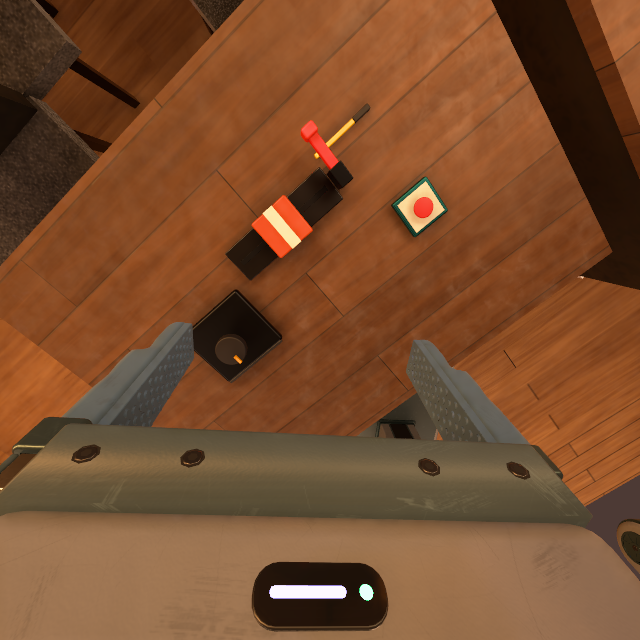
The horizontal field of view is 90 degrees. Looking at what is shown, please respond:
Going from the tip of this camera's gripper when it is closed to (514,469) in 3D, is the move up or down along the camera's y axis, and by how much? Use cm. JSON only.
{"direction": "down", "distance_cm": 1.9}

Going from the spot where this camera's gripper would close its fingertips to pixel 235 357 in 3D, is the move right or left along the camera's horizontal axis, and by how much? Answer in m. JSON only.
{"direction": "left", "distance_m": 0.177}

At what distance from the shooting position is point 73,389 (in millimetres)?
1614

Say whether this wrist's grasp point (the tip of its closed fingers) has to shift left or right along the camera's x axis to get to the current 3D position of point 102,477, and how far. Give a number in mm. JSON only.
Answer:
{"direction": "left", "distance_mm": 33}

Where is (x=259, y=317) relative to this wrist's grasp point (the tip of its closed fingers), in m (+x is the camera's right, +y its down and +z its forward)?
(-0.131, -0.020, 0.564)

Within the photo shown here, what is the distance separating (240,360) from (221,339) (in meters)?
0.062

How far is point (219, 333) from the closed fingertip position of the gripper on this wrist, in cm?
61.3

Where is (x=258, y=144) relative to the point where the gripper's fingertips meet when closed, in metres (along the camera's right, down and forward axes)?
(-0.116, -0.367, 0.473)

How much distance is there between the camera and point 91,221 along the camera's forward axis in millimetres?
663

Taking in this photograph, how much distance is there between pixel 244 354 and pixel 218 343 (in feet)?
0.198

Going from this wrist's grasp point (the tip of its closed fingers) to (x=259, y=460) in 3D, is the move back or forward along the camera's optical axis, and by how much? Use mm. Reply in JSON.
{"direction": "back", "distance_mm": 97}

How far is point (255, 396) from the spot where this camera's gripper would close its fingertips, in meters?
0.706

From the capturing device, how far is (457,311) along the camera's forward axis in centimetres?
78.3

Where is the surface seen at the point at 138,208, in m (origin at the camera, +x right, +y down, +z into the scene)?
(-0.379, -0.233, 0.660)

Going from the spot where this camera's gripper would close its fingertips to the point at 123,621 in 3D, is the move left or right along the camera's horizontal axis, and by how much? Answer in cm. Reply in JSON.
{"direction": "left", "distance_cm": 1.7}

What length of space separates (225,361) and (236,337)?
0.061 m

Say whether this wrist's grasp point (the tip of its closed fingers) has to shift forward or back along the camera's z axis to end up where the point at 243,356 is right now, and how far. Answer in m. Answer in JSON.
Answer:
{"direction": "forward", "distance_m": 0.536}

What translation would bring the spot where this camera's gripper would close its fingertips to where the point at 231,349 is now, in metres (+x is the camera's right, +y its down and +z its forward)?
(-0.186, 0.050, 0.529)

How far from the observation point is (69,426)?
0.228ft

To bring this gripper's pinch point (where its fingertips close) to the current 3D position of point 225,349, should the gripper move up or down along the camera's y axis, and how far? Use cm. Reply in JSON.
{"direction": "down", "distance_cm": 5.0}
